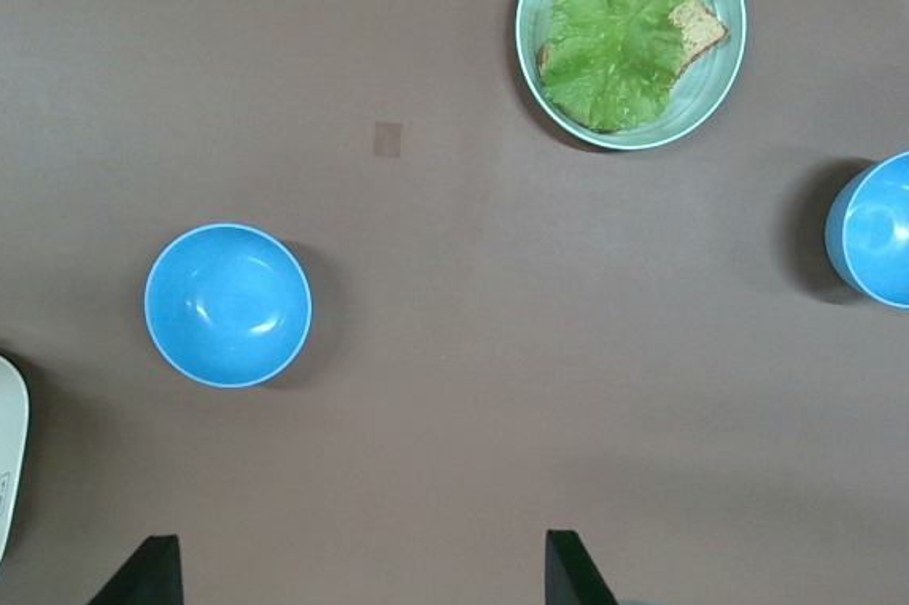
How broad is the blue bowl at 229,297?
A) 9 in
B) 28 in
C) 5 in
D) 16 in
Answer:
C) 5 in
